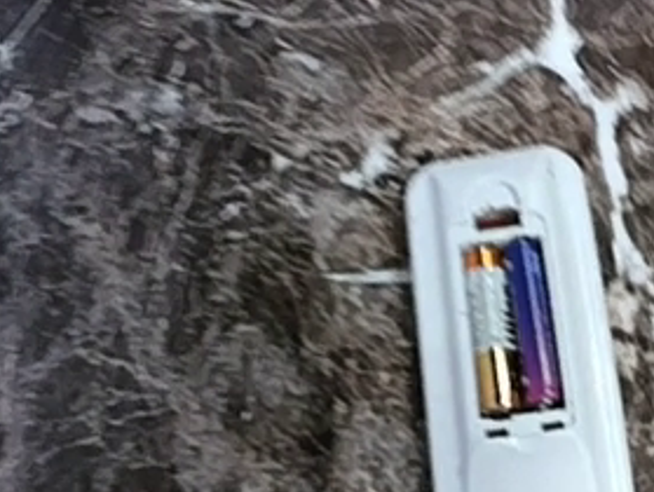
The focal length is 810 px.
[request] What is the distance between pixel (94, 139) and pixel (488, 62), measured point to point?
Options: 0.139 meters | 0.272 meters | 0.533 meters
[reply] 0.139 meters
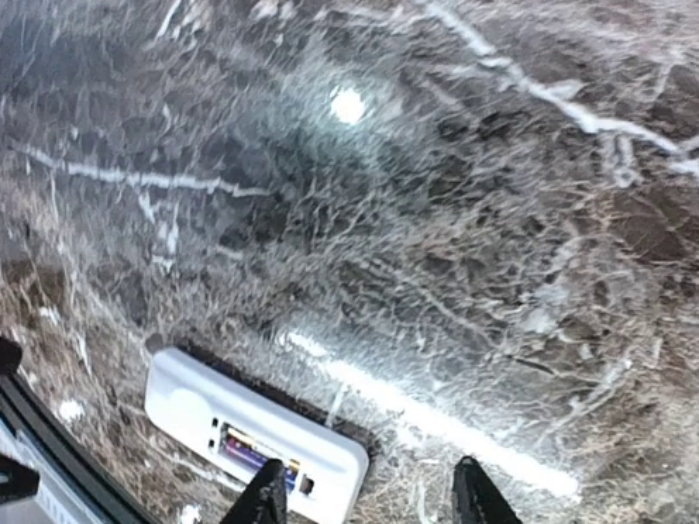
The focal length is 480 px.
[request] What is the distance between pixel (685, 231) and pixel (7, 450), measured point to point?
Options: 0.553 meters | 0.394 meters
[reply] 0.553 meters
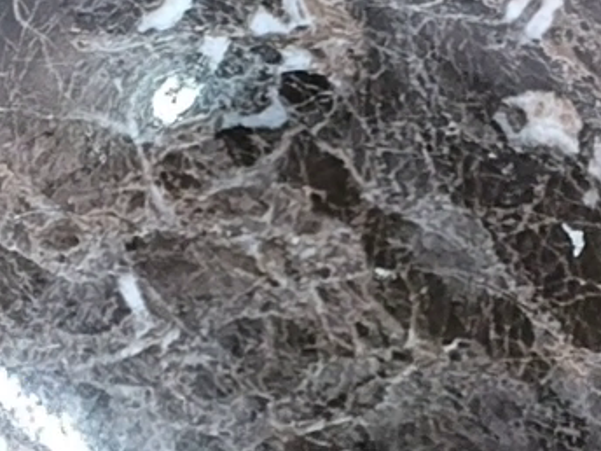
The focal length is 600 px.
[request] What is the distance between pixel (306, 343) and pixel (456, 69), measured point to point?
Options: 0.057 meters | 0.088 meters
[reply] 0.057 meters
